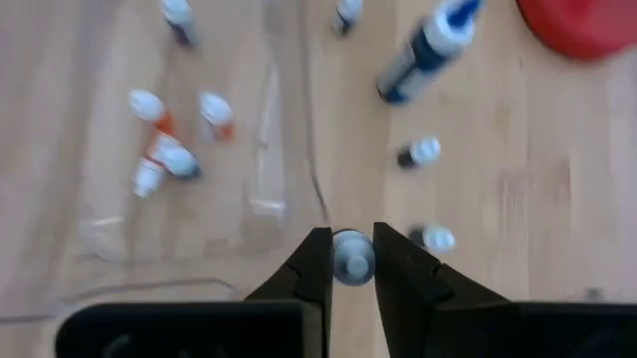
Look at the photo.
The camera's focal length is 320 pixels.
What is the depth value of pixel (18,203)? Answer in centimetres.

approx. 22.0 centimetres

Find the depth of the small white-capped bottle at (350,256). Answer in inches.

approx. 3.8 inches

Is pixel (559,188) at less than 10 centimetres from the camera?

no

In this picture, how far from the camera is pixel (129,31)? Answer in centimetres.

approx. 25.4 centimetres

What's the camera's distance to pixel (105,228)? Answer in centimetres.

approx. 22.8 centimetres

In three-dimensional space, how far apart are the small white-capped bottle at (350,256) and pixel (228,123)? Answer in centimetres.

approx. 18.8 centimetres

